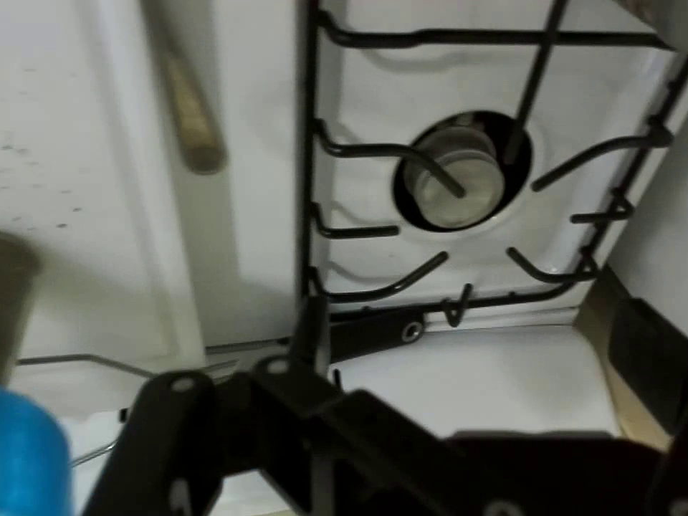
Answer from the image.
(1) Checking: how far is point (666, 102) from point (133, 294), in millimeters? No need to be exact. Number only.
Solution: 344
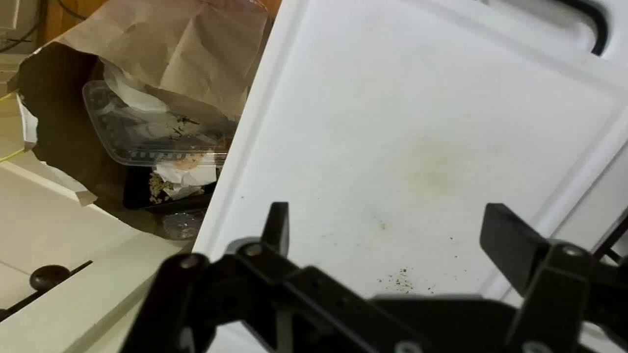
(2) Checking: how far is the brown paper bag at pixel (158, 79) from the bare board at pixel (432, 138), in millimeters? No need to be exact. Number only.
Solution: 340
